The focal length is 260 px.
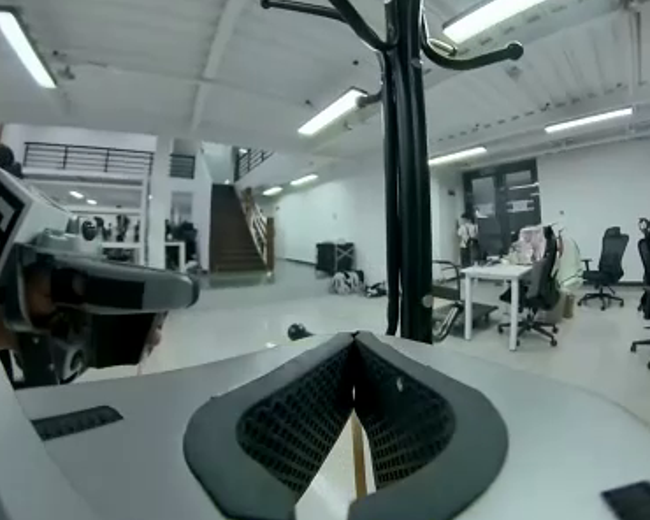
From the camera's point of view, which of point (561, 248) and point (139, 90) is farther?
point (139, 90)

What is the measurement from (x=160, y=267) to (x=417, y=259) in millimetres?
4052

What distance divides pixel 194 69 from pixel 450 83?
2717mm

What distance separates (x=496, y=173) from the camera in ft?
15.193

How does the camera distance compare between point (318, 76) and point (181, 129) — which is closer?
point (318, 76)

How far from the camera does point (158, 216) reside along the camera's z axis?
346.1cm

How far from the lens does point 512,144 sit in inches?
143.63

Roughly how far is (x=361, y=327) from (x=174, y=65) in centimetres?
365.4

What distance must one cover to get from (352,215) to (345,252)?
76.5 cm

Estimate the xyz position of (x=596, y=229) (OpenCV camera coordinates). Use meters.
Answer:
(4.570, -0.290, 3.165)

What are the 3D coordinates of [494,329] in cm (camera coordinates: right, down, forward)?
(189.3, 86.2, 269.5)

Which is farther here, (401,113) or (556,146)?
(556,146)

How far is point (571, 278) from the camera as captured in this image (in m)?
1.880

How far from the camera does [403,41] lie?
0.712 ft

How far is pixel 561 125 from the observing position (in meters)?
2.329

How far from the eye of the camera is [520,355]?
2.029 m

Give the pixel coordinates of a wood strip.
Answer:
[357,457]

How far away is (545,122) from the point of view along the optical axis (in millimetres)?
2690
